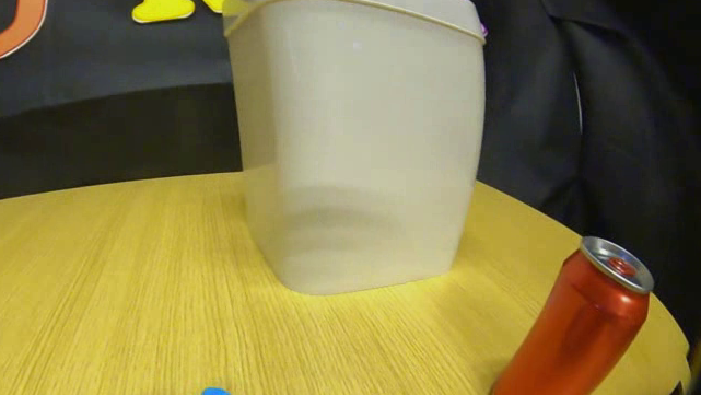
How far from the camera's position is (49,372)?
4.51 inches

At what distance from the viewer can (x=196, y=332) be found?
0.598 feet

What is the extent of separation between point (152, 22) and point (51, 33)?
0.630ft

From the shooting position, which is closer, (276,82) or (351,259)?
(276,82)

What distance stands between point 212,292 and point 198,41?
20.21 inches

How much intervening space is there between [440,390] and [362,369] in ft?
0.16

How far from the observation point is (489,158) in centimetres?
79.1

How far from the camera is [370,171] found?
0.24 m

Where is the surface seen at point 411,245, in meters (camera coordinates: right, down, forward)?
(0.050, 0.040, 0.275)

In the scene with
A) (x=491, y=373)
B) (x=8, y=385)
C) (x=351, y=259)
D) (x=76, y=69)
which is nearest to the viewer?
(x=8, y=385)

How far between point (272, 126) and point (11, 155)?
0.58m

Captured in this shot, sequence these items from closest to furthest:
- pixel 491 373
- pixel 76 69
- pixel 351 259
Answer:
pixel 491 373 < pixel 351 259 < pixel 76 69

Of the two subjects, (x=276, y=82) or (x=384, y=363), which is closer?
(x=384, y=363)

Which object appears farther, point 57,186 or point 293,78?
point 57,186

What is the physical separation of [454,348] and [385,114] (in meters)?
0.17

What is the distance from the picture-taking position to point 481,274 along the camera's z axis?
0.32 meters

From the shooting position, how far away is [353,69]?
20.7 centimetres

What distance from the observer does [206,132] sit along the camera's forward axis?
56.5 centimetres

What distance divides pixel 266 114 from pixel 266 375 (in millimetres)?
184

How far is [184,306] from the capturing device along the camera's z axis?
0.20m

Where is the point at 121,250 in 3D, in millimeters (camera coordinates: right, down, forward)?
(-214, 51, 276)

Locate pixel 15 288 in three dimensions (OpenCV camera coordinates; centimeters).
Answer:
(-27.3, 7.3, 18.2)

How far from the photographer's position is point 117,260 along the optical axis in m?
0.26
